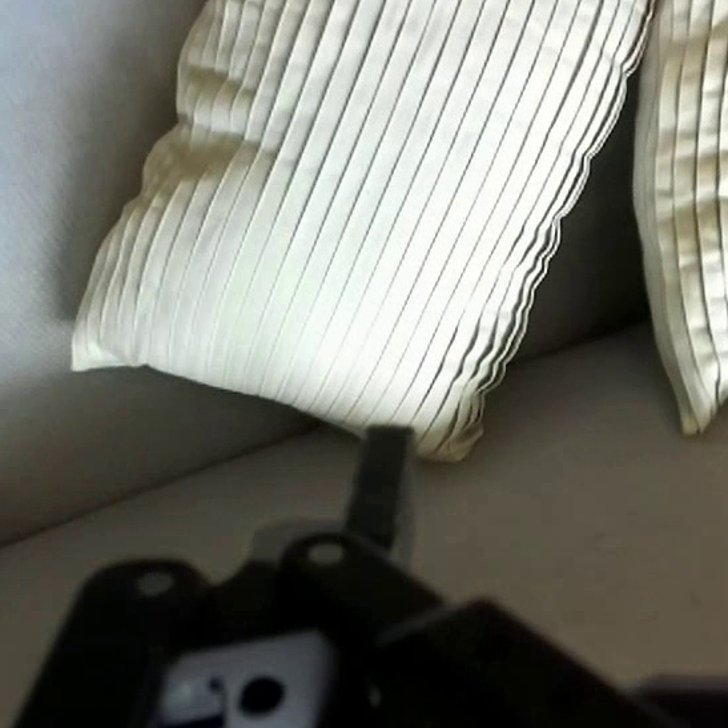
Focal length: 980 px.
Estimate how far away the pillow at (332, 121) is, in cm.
58.2
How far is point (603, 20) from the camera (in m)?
0.556
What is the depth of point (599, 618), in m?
0.565
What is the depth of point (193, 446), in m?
0.743
